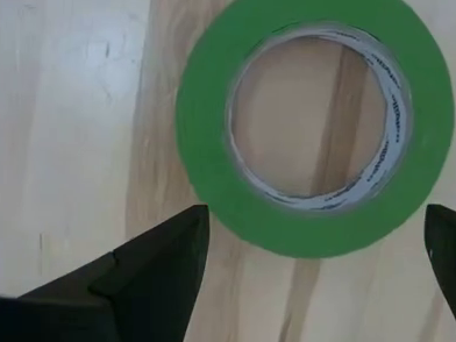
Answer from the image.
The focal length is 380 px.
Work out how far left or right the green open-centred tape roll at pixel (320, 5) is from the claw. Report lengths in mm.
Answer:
Right: 5 mm
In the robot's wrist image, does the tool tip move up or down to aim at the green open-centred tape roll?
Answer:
Up
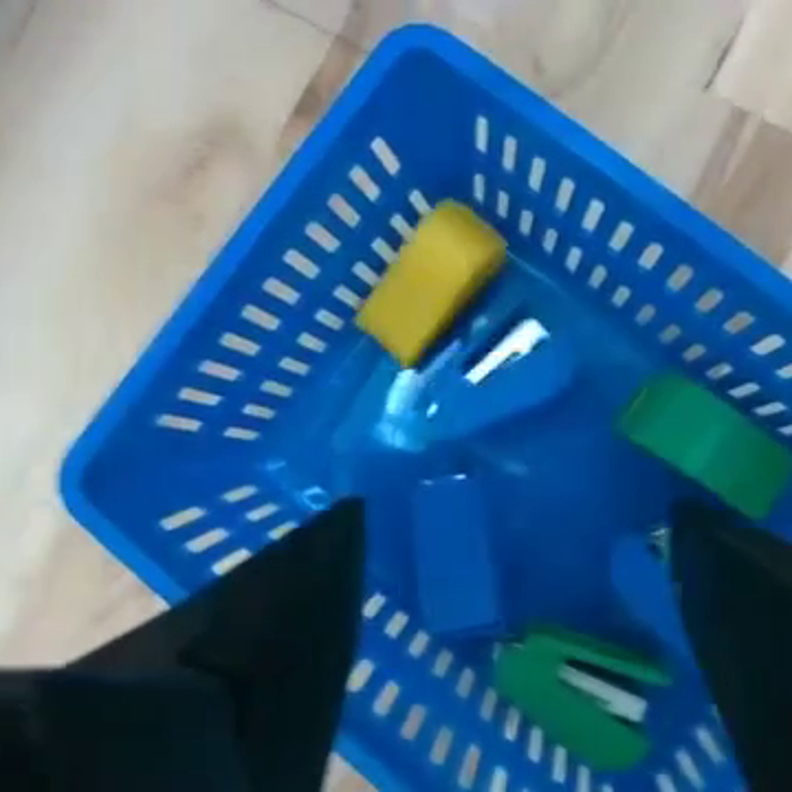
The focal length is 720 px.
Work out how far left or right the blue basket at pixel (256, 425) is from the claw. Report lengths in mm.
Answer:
Left: 59 mm
